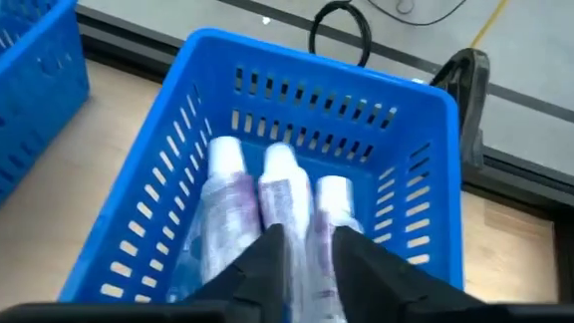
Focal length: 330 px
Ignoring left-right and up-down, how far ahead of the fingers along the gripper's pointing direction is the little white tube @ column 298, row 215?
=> around 2.3 centimetres
